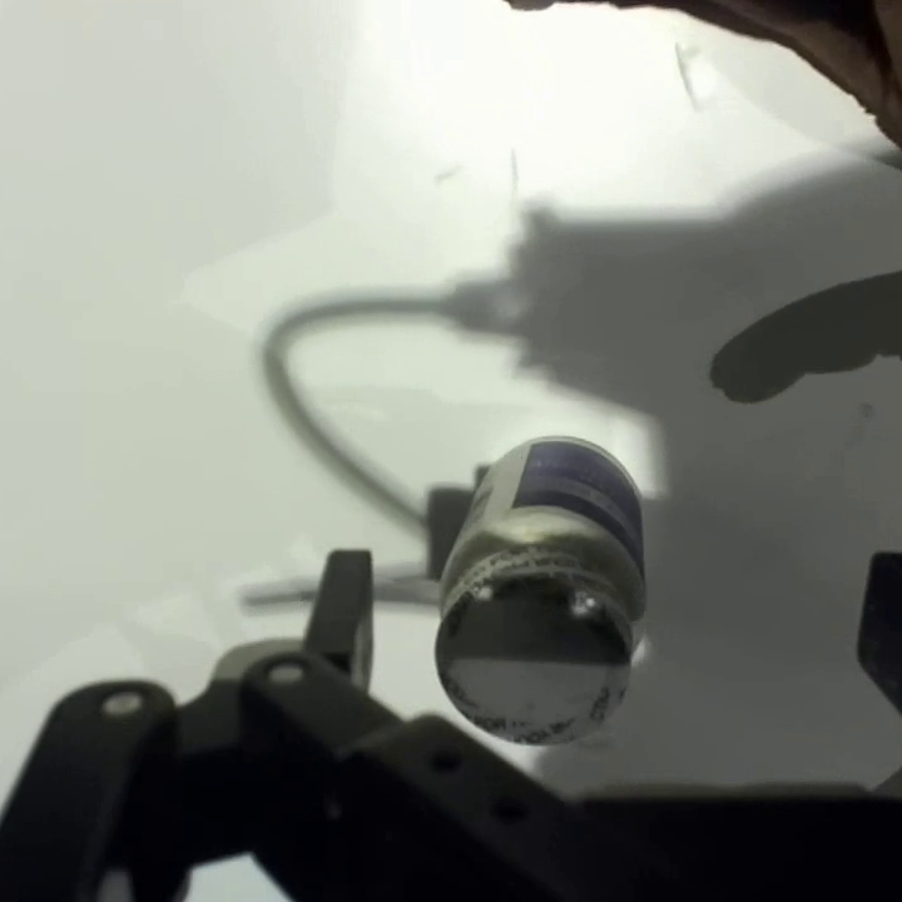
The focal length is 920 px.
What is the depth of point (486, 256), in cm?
24.7
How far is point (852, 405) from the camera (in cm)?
24.0
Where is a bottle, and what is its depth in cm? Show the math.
Location: (568, 534)
Edges: (440, 587), (645, 595)
Apparent span = sqrt((645 - 440)**2 + (595 - 587)**2) = 205 px
True span ~ 4.5 cm
Depth = focal length * true span / apparent span = 920 * 4.5 / 205 = 20.2 cm
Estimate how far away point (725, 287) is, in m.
0.238
